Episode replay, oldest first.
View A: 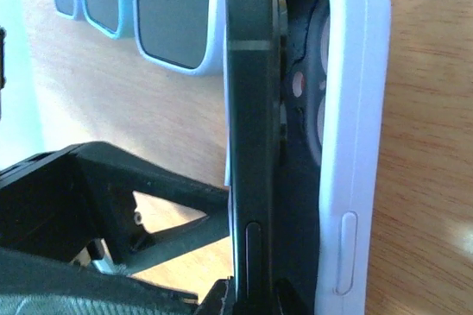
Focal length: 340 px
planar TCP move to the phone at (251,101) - Left: 0.000 meters / up: 0.058 meters.
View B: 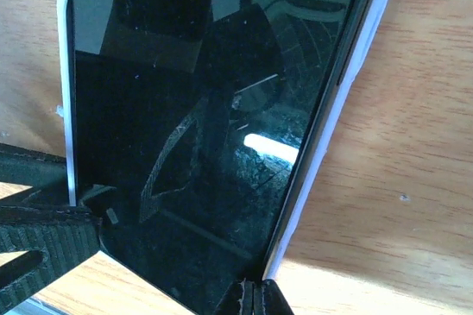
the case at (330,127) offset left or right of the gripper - Right: 0.018 meters.
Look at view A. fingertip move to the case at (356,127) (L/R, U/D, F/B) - Right: 0.021 meters / up: 0.051 meters / back: 0.004 meters.
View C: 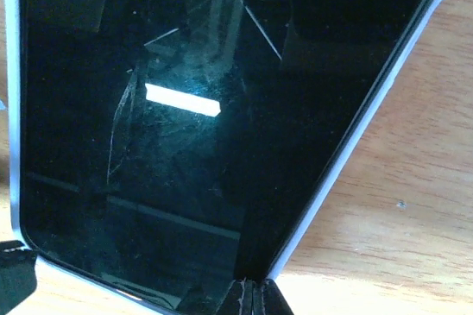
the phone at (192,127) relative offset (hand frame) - Left: 0.014 meters / up: 0.047 meters / forward: 0.006 meters.
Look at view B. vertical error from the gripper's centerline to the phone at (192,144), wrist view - Up: 0.040 meters.
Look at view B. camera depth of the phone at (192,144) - 0.092 meters.
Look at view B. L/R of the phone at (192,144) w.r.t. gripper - Left.
